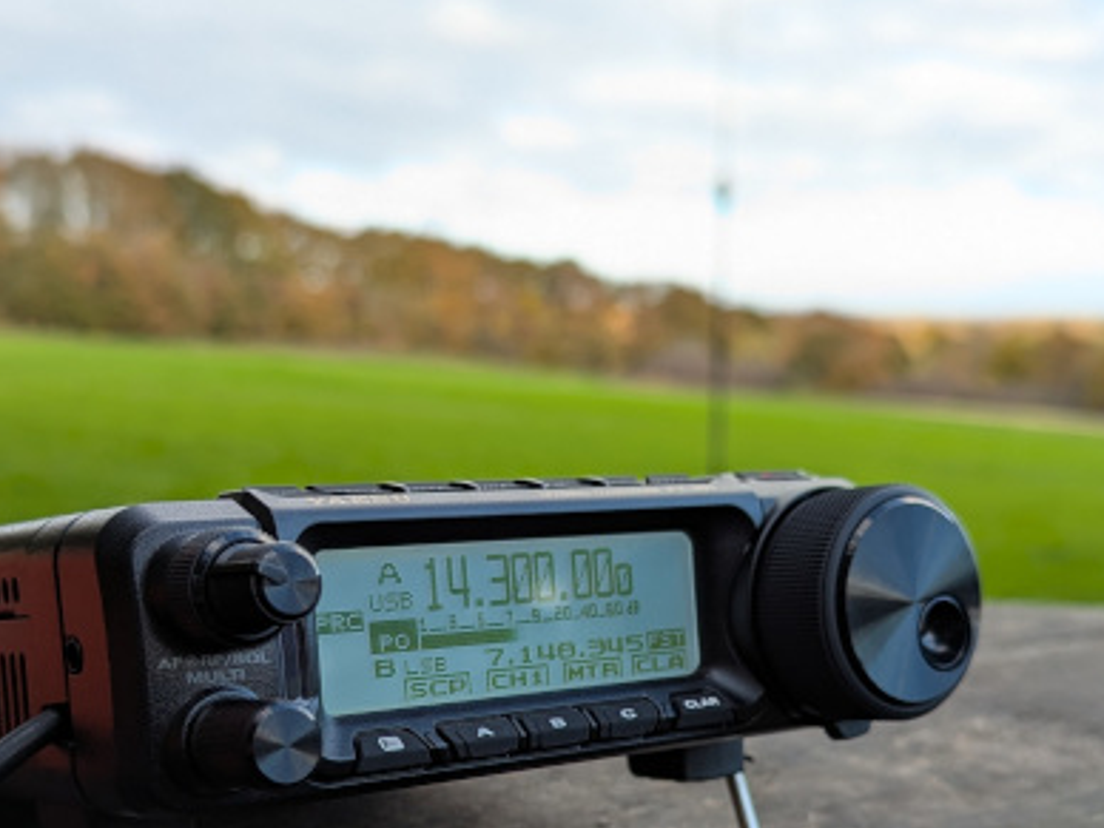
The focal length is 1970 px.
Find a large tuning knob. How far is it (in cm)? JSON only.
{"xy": [866, 601], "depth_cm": 35.9}
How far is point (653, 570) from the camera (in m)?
0.37
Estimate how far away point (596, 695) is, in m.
0.36
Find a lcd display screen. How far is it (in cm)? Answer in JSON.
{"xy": [502, 621], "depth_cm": 35.2}
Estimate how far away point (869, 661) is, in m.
0.36
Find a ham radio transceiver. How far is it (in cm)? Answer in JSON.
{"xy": [362, 661], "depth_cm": 33.7}
